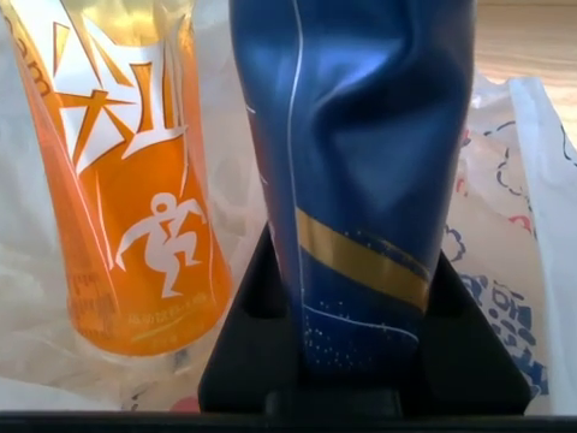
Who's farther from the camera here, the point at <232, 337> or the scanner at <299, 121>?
I can't spot any scanner.

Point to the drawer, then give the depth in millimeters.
I can't spot any drawer.

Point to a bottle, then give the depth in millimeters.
<128, 179>, 126 mm

